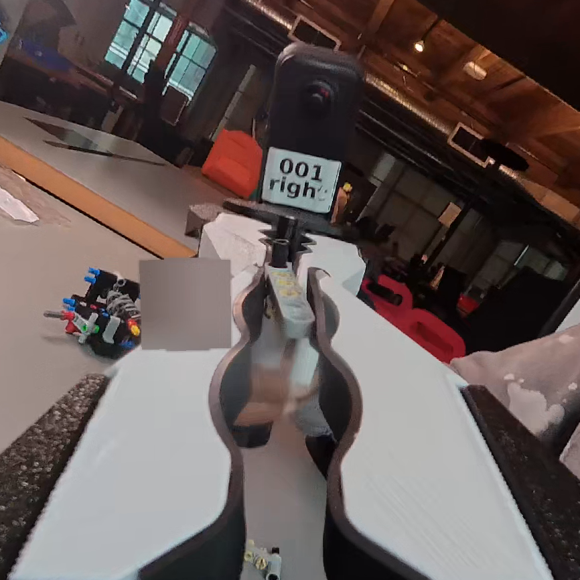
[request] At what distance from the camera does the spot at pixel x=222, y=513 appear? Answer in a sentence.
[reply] The distance from the camera to the spot at pixel x=222, y=513 is 0.069 metres.
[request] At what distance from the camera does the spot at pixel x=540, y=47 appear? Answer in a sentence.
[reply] The distance from the camera to the spot at pixel x=540, y=47 is 3.964 metres.
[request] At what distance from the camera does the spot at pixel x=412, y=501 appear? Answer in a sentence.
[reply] The distance from the camera to the spot at pixel x=412, y=501 is 0.072 metres.
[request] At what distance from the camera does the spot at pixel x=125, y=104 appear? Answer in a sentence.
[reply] The distance from the camera to the spot at pixel x=125, y=104 is 4.646 metres.
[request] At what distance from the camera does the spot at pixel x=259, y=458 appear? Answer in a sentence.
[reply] The distance from the camera to the spot at pixel x=259, y=458 is 0.393 metres.
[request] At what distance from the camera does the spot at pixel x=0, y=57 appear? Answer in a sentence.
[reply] The distance from the camera to the spot at pixel x=0, y=57 is 0.665 metres.
